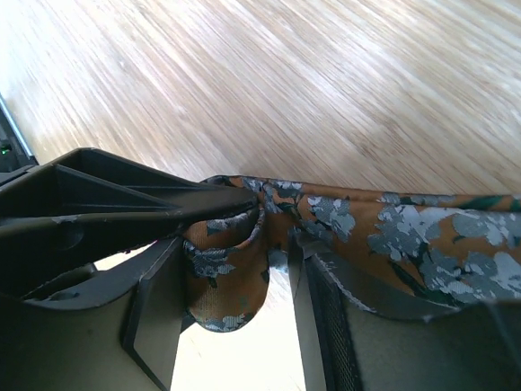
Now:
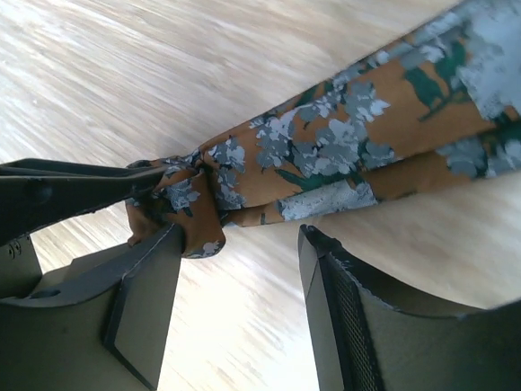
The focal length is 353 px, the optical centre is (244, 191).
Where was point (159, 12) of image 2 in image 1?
[316, 23]
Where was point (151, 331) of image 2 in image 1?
on the gripper
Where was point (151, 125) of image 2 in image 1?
[260, 153]
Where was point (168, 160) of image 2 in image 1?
moved
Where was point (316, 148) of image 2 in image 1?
moved
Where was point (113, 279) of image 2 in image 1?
on the gripper
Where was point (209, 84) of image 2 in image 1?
[359, 144]
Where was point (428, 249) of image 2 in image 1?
out of view
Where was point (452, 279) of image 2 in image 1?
out of view
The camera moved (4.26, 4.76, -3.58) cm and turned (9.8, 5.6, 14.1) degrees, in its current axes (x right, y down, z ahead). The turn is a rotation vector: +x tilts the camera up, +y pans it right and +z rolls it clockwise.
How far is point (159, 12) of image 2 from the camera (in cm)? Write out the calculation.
Same point in image 1: (316, 23)
Lens distortion: small
With the camera's turn undone = (316, 23) rotated by (-9.8, -5.6, -14.1) degrees = (245, 86)
Disparity in x = 245 - 159 = 86 px
Pixels from centre = 245 - 244 = 1 px
Depth = (focal length * move right - pixels from centre * move ahead) / disparity = (353 * 4.26 - 1 * (-3.58)) / 86 = (1503.78 - (-3.58)) / 86 = 1507.36 / 86 = 17.5 cm
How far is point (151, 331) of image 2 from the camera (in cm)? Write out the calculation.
Same point in image 1: it moves with the camera, so can't triangulate
Estimated depth ~ 10.4 cm
